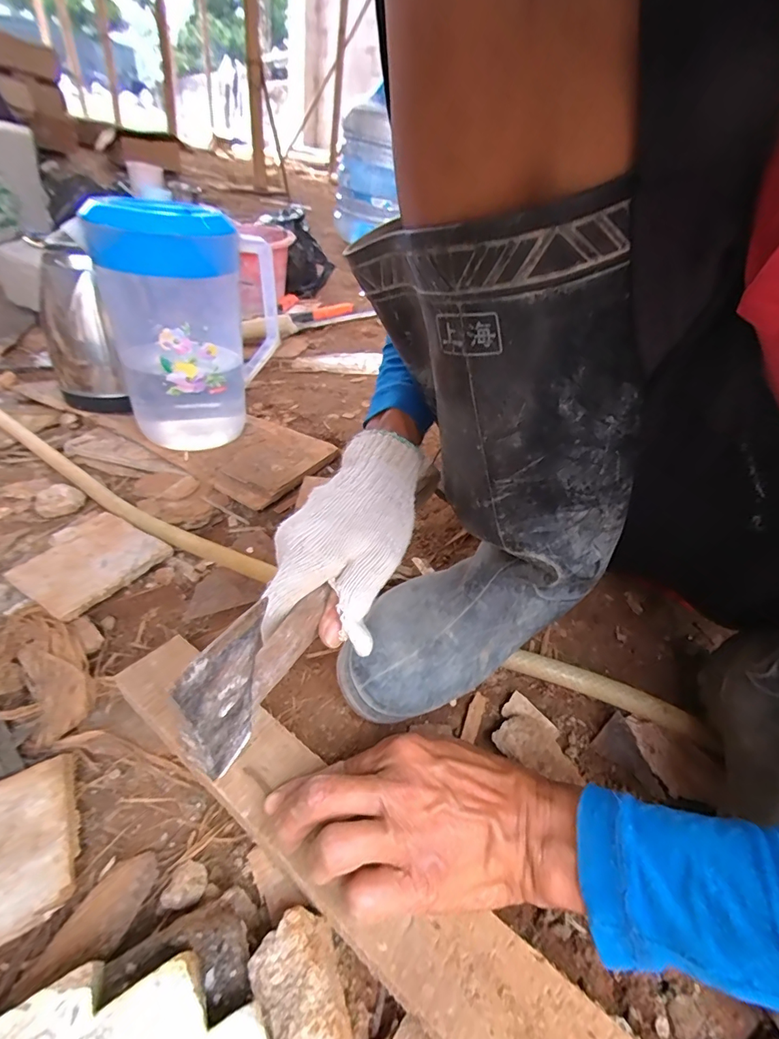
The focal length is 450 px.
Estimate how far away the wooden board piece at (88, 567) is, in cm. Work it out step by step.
Edges: (4, 578), (172, 548)
True size ~ 17.3 cm
Size in the image = sqrt((172 - 4)**2 + (578 - 548)**2) = 171 px
Distance = focal length * true size / size in the image = 450 * 17.3 / 171 = 45.5 cm
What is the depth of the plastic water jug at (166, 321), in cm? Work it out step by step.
Edges: (154, 190), (224, 446)
True size ~ 34.5 cm
Size in the image = sqrt((224 - 154)**2 + (446 - 190)**2) = 265 px
Distance = focal length * true size / size in the image = 450 * 34.5 / 265 = 58.6 cm
